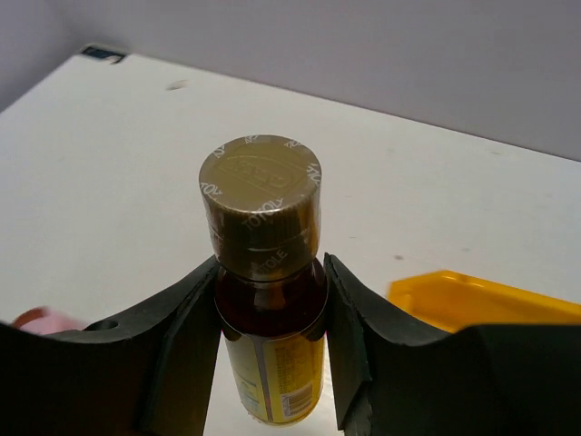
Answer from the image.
Q: Tell me the distance from the viewpoint to point (x=33, y=249). Give it in centimetres.
A: 45.2 centimetres
Q: Find the real distance, not the image one, between point (x=18, y=31) and point (x=99, y=182). Give it in centimetres.
A: 38.6 centimetres
Q: Determine the distance from point (x=470, y=348) to point (x=33, y=249). Give it in centimetres.
A: 54.4 centimetres
Q: Which is farther from the spot the photo was taken from, point (x=99, y=182) or point (x=18, y=31)?
A: point (x=18, y=31)
Q: Find the distance between point (x=470, y=348) and the camera. Give it in centimetres.
A: 3.5 centimetres
Q: distance from camera to point (x=42, y=97), in centimetres?
A: 63.5 centimetres
Q: is point (x=386, y=19) closer than 76 centimetres to the camera
True or false?
A: true
